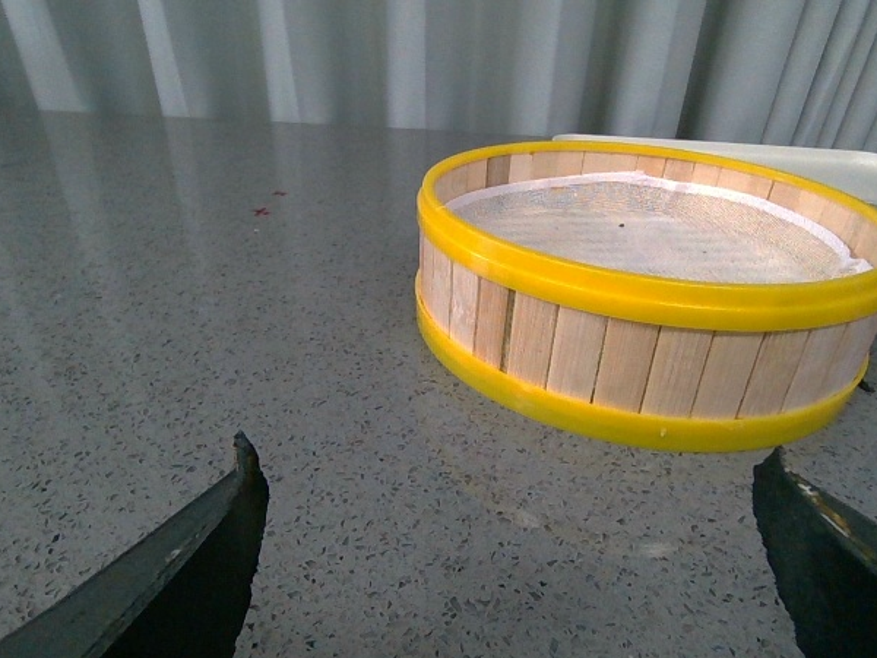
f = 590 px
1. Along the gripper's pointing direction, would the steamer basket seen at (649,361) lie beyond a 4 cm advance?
Yes
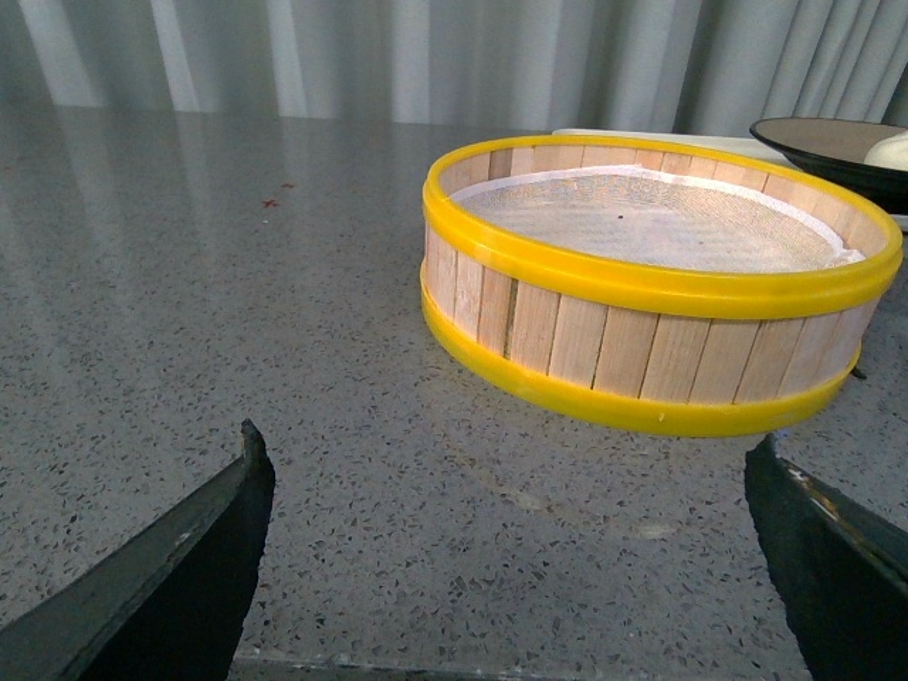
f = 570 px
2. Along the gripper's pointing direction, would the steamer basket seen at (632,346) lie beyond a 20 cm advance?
No
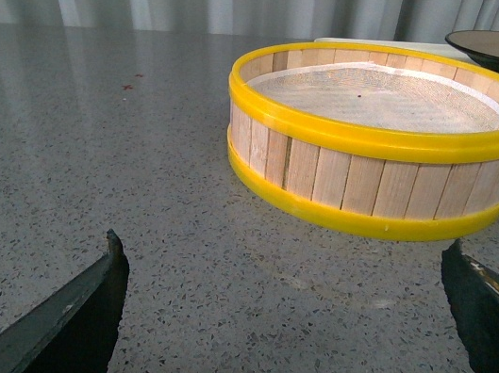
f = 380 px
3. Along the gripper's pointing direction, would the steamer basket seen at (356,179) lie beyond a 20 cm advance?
No
